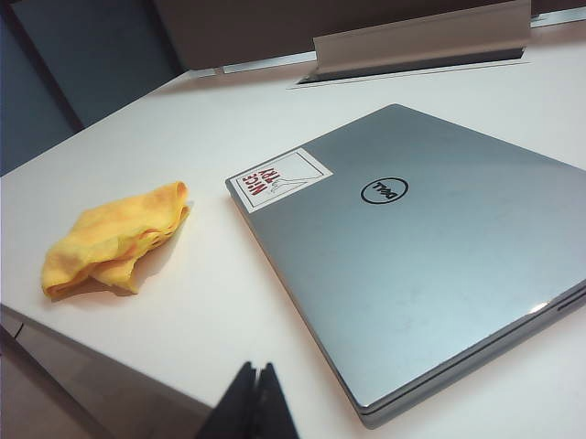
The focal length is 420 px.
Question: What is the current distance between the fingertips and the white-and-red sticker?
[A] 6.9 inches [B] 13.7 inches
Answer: B

